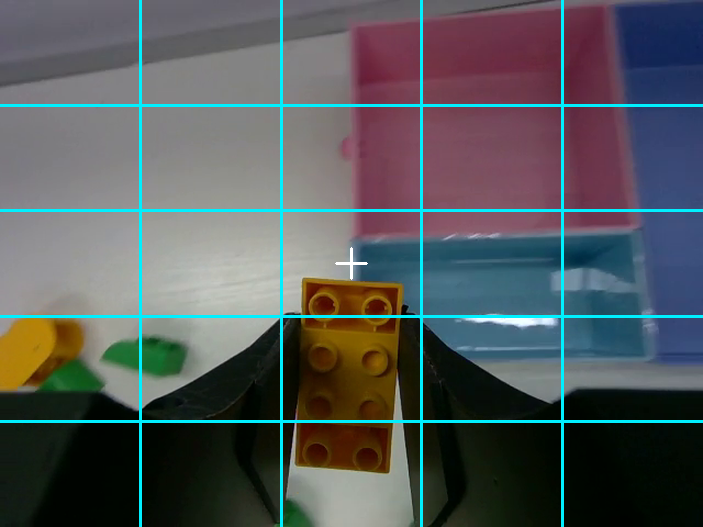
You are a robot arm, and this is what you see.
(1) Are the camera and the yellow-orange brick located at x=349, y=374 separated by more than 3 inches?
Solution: Yes.
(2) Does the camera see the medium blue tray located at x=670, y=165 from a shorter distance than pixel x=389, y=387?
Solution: No.
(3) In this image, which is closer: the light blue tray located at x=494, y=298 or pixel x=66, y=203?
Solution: Weighing the light blue tray located at x=494, y=298 against pixel x=66, y=203 for camera distance, the nearer is the light blue tray located at x=494, y=298.
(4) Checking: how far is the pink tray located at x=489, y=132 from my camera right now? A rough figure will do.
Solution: The distance between the camera and the pink tray located at x=489, y=132 comes out to 13 inches.
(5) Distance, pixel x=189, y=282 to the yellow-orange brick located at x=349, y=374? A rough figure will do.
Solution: The distance from pixel x=189, y=282 to the yellow-orange brick located at x=349, y=374 is 10 inches.
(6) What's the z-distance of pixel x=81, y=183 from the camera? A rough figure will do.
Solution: From the viewpoint of this photo, pixel x=81, y=183 is 14 inches away.
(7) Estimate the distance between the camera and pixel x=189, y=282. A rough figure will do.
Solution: The picture puts pixel x=189, y=282 at a depth of 13 inches.
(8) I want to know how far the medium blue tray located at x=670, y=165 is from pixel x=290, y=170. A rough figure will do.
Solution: In the real scene, the medium blue tray located at x=670, y=165 and pixel x=290, y=170 are separated by 11 inches, point to point.
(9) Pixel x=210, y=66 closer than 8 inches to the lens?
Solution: No.
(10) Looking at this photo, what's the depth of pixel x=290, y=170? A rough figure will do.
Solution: Measured from the camera, pixel x=290, y=170 is 14 inches away.
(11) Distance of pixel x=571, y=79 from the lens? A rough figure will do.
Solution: Measured from the camera, pixel x=571, y=79 is 12 inches away.
